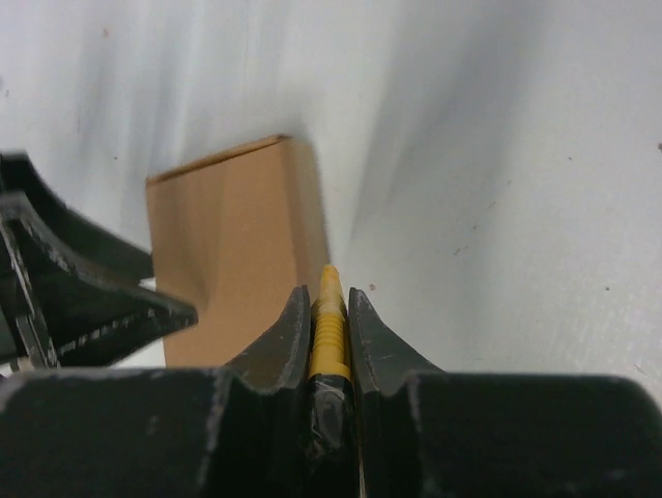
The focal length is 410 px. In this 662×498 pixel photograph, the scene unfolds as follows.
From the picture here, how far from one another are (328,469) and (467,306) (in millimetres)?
173

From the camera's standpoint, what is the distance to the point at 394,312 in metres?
0.25

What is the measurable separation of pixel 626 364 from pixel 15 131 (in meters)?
0.59

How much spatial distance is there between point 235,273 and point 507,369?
17.4 cm

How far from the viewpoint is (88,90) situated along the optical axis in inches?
15.02

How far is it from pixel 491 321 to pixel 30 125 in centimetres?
49.4

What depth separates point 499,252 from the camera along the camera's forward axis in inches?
8.71

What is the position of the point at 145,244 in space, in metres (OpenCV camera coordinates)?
(-0.165, -0.005, 0.357)

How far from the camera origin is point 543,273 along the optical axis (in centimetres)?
21.2

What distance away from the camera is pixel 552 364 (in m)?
0.21

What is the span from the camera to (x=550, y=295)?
0.21 meters

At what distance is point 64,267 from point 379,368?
0.615 feet

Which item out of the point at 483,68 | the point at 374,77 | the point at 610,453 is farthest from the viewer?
the point at 374,77

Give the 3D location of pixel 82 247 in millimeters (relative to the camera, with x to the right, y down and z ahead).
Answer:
(-172, -1, 276)

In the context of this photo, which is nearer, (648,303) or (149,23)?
(648,303)

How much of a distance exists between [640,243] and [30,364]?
307mm

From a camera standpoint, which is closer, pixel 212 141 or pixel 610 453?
pixel 610 453

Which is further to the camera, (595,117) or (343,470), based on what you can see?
(595,117)

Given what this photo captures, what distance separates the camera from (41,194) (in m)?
0.26

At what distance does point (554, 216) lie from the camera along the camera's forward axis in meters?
0.21

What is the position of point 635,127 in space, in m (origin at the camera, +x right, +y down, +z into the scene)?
(0.145, -0.058, 0.188)

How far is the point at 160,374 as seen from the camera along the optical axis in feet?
0.11

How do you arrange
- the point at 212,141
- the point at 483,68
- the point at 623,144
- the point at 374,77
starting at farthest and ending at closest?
the point at 212,141 → the point at 374,77 → the point at 483,68 → the point at 623,144
